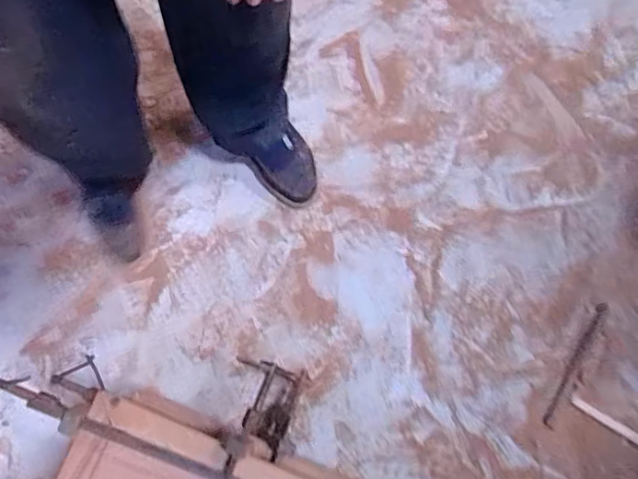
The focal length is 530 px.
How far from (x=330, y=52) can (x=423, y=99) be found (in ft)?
0.64

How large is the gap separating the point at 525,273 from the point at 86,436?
0.73 m

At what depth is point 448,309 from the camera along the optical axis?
0.91 m

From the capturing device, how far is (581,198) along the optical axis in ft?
3.15

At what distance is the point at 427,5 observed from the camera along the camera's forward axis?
1061 mm

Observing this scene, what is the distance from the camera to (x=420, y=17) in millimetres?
1057

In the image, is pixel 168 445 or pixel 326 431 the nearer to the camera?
pixel 168 445

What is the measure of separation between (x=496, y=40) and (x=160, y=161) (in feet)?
2.19

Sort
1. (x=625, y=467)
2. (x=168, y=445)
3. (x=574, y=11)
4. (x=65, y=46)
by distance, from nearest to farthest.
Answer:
(x=65, y=46) < (x=168, y=445) < (x=625, y=467) < (x=574, y=11)

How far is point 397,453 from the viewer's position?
832mm

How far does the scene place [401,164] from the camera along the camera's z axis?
38.64 inches

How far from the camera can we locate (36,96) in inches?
18.72

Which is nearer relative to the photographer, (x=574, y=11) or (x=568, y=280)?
(x=568, y=280)

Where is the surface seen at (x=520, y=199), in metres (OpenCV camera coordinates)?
(0.345, -0.067, 0.965)

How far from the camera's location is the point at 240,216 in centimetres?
94.1

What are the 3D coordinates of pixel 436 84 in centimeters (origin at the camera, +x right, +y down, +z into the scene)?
(21.1, -28.2, 101.8)

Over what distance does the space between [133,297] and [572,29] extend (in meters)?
0.94

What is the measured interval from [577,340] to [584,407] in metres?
0.11

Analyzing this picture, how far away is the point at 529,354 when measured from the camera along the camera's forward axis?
35.18 inches

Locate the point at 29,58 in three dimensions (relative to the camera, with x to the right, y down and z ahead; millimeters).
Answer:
(-254, -158, 454)

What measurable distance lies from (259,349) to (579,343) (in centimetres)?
52.2

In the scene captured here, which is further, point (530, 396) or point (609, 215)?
point (609, 215)

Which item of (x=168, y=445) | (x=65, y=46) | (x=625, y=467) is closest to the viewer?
(x=65, y=46)
